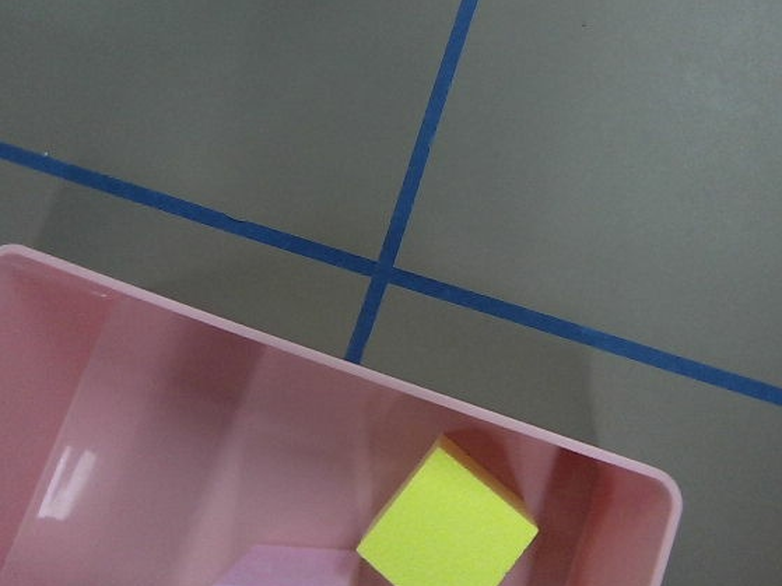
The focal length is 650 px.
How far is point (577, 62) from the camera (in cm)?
40.7
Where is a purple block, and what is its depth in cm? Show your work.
Position in the image: (272, 567)
Edges: (231, 568), (357, 568)
Size in the image = 357 - 231 = 126 px
Physical size: about 7.0 cm
Depth = focal length * physical size / size in the image = 650 * 7.0 / 126 = 36.1 cm
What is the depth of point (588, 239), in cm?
38.9
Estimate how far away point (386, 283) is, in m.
0.386
